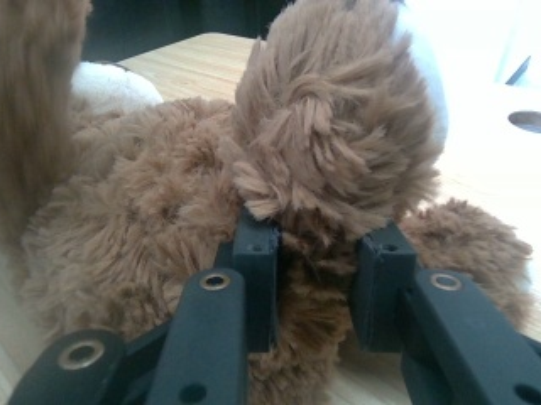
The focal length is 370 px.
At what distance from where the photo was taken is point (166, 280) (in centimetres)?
11.8

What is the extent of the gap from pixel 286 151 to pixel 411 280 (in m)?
0.041

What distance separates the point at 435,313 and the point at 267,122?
57mm

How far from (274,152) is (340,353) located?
13.3cm

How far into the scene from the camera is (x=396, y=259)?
0.257 ft

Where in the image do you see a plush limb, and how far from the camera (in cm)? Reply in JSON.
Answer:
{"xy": [316, 253], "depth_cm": 9.3}

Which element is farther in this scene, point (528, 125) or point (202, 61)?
point (202, 61)

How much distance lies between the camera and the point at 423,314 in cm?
6.8

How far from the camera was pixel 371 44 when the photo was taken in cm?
8.5

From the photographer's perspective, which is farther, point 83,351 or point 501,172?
point 501,172

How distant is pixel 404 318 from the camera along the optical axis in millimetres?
77

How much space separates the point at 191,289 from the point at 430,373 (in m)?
0.048

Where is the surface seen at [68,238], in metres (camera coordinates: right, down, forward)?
(-0.085, 0.015, 0.154)

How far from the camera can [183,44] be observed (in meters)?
0.645

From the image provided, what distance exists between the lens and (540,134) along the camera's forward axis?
13.41 inches

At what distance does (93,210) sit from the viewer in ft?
0.504

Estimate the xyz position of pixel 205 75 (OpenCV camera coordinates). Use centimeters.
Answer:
(-9.1, -17.9, 51.4)

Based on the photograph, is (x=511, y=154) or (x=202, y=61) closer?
(x=511, y=154)
